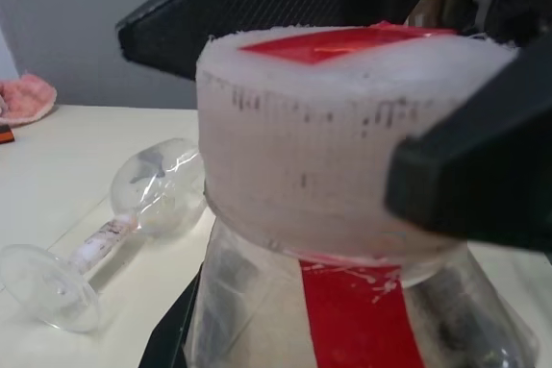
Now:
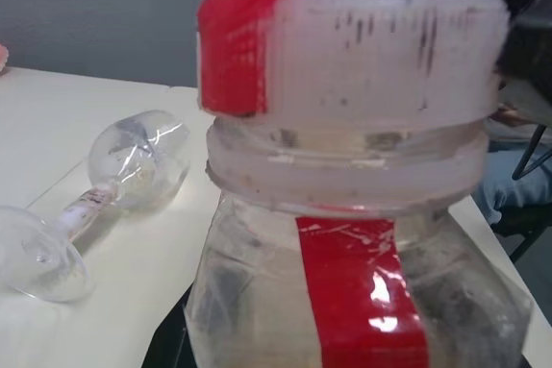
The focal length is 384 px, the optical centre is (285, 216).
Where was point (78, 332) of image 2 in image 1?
[94, 363]
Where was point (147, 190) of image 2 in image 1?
[168, 217]
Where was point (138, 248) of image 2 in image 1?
[157, 276]
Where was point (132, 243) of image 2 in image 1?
[152, 271]
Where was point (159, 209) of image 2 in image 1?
[180, 236]
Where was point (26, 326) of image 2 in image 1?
[47, 357]
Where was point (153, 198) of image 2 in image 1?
[175, 224]
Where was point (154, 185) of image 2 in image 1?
[175, 212]
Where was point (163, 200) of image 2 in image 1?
[185, 226]
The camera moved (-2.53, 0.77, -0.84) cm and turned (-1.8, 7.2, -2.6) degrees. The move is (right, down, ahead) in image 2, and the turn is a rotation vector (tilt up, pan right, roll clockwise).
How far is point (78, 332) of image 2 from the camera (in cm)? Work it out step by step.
Match in image 1: (94, 363)
Lens distortion: small
Without the rotation = (94, 363) rotated by (1.8, -7.2, 2.6) degrees = (25, 349)
Disparity in x = 25 − 78 = -53 px
Pixels from centre = 25 − 285 = -260 px
Depth = (focal length × move right − pixels from centre × move ahead) ÷ disparity = (384 × (-2.53) − (-260) × (-0.84)) ÷ (-53) = (-971.52 − 218.4) ÷ (-53) = -1189.92 ÷ (-53) = 22.5 cm
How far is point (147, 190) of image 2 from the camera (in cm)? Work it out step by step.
Match in image 1: (168, 217)
Lens distortion: small
Without the rotation = (168, 217) rotated by (1.8, -7.2, 2.6) degrees = (113, 198)
Disparity in x = 113 − 147 = -34 px
Pixels from centre = 113 − 285 = -172 px
Depth = (focal length × move right − pixels from centre × move ahead) ÷ disparity = (384 × (-2.53) − (-172) × (-0.84)) ÷ (-34) = (-971.52 − 144.48) ÷ (-34) = -1116 ÷ (-34) = 32.8 cm
